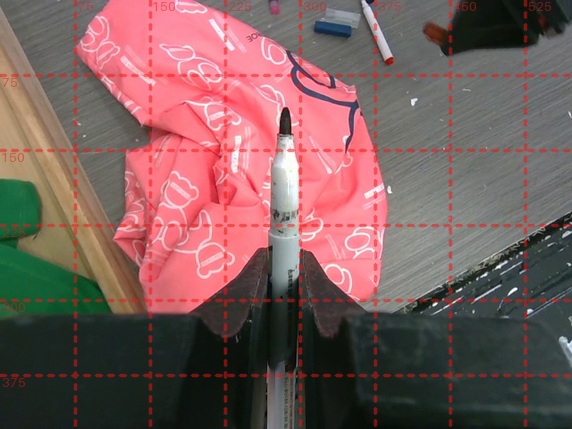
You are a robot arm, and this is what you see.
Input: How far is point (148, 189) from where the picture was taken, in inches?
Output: 12.3 inches
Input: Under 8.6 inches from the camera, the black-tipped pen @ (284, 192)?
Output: yep
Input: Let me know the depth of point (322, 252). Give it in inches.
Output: 12.9 inches
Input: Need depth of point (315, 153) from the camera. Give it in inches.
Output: 12.8 inches
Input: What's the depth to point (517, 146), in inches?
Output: 15.5 inches
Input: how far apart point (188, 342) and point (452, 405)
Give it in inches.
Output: 1.0 inches
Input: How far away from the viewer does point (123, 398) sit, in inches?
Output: 1.2 inches
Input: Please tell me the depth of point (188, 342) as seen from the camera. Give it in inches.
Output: 1.5 inches
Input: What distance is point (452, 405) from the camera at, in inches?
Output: 1.2 inches
